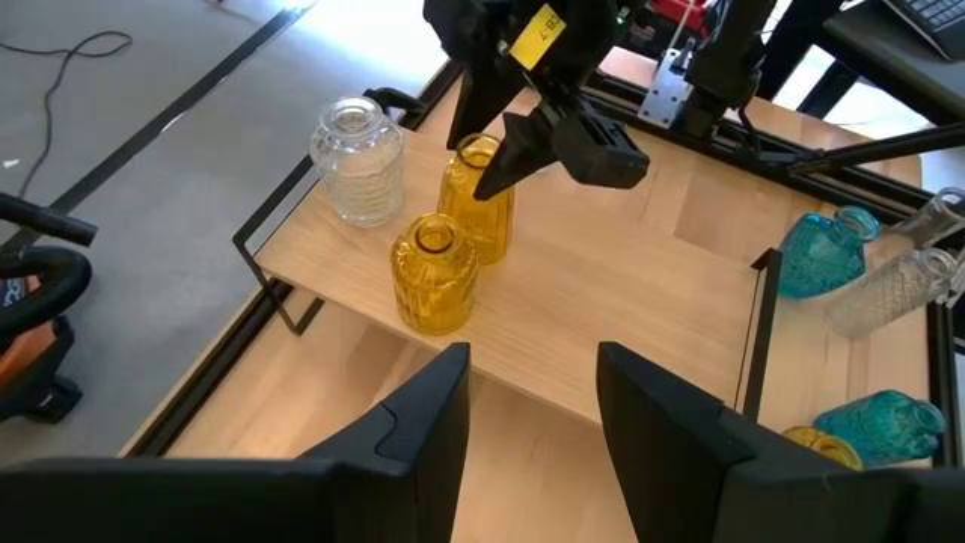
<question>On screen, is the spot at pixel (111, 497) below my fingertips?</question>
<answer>yes</answer>
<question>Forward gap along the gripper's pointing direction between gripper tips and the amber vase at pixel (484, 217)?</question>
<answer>0.267 m</answer>
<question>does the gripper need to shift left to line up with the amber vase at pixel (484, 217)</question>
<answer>yes</answer>
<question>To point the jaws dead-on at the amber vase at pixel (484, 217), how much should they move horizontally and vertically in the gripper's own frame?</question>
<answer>0.013 m left; 0.029 m down</answer>
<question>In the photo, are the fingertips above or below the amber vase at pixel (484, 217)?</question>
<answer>below</answer>
